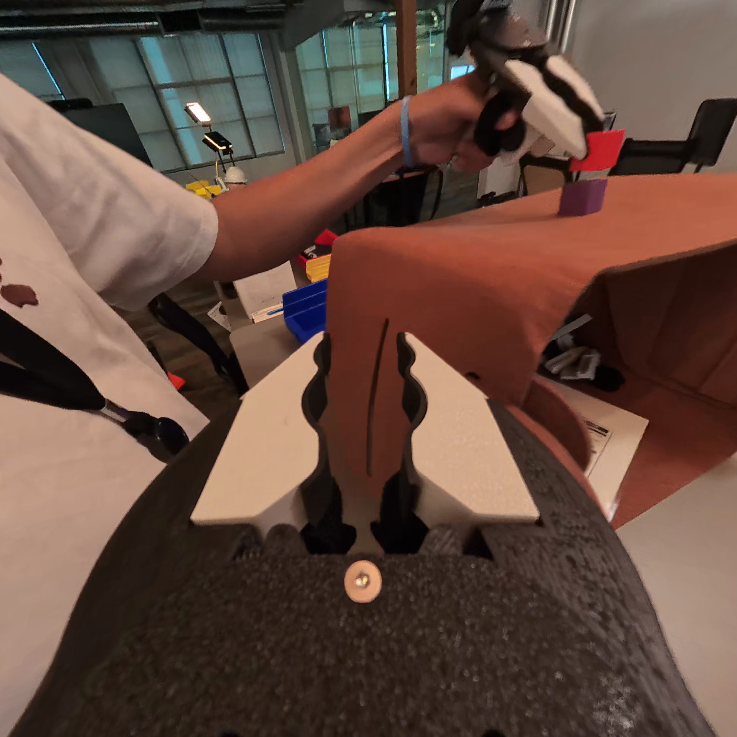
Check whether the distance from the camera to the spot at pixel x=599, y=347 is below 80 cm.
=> yes
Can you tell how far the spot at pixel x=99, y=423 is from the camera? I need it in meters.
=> approx. 0.207 m
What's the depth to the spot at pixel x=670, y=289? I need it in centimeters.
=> approx. 40.1 cm
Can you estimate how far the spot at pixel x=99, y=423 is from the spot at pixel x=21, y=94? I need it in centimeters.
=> approx. 28.3 cm
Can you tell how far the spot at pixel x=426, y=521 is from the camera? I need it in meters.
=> approx. 0.075 m
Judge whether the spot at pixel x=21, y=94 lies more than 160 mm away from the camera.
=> yes
